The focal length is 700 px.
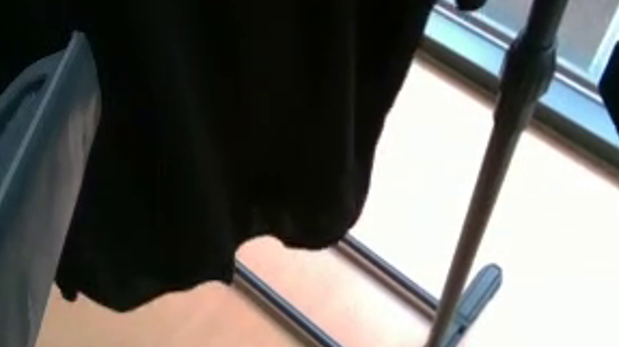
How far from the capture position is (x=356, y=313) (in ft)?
3.783

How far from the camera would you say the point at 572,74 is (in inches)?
51.02

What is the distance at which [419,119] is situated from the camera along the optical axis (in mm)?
1292

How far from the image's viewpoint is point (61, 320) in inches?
45.94

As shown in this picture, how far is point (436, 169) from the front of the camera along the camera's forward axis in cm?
124.7

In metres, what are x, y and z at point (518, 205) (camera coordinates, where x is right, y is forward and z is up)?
(0.358, 1.213, -0.053)

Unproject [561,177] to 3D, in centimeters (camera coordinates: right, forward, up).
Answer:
(44.0, 123.0, -0.5)

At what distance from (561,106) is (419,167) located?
285 millimetres

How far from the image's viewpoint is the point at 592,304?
113.6cm

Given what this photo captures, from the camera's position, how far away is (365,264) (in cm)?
118.4

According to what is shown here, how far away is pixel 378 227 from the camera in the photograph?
120.9cm

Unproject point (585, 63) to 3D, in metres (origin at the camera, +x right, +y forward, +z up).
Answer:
(0.522, 1.309, 0.209)

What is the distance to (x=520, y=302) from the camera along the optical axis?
3.758ft
